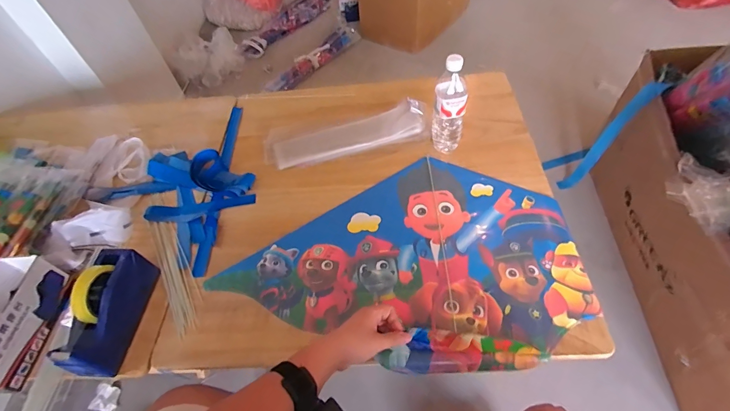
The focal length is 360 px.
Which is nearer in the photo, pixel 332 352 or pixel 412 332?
pixel 332 352

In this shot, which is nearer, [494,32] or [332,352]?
[332,352]

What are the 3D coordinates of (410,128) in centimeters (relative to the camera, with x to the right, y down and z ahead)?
(11.2, -19.0, 88.9)

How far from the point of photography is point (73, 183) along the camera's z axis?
0.836 meters

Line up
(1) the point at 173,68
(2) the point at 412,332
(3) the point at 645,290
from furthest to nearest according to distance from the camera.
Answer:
(1) the point at 173,68 → (3) the point at 645,290 → (2) the point at 412,332

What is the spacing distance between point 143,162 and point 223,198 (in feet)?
0.883

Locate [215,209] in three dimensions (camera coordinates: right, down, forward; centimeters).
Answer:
(-33.7, 0.9, 81.7)

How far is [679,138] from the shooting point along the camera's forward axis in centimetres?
91.6

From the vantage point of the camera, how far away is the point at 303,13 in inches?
90.57

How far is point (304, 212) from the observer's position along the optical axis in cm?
80.2

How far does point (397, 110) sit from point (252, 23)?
1767 millimetres

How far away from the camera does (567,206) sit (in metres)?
1.350

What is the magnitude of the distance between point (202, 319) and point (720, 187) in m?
1.016

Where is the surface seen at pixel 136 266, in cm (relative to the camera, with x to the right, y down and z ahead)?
(-42.5, 11.3, 67.2)

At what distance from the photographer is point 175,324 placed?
668 mm

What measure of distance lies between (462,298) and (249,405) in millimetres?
387

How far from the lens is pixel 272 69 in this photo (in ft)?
7.033

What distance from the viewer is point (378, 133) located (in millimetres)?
880

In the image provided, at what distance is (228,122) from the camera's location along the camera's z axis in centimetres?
99.7

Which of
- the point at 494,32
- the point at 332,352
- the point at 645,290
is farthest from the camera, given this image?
the point at 494,32

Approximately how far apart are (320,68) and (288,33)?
1.335 ft

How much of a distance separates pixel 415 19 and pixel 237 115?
123.2cm

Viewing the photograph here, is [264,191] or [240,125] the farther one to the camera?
[240,125]
